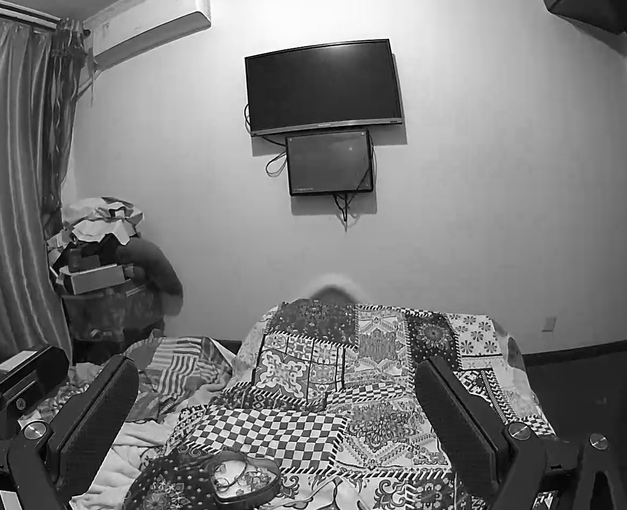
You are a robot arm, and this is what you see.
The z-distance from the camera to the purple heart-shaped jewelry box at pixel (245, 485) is 35.8 centimeters.
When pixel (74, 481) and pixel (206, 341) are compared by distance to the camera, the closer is pixel (74, 481).
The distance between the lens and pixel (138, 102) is 166.1 centimeters.
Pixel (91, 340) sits 145.7 centimeters from the camera.
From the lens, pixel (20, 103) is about 124.4 centimeters away.
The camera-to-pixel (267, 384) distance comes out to 68.9 centimeters.
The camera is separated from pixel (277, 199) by 163.8 centimeters.
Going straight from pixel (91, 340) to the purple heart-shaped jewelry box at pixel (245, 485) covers 156.7 centimeters.
